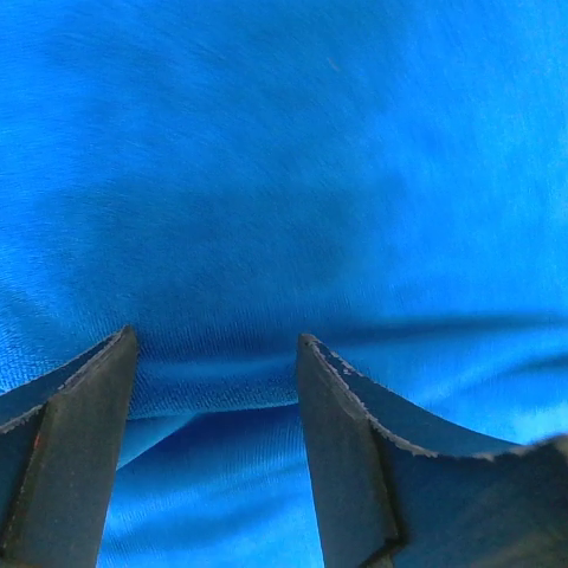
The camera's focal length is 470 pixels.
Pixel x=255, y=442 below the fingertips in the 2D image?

Yes.

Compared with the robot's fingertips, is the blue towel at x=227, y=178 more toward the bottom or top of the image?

Top.

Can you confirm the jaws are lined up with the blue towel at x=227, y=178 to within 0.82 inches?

No.

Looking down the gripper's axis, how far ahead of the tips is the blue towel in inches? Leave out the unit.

1.3

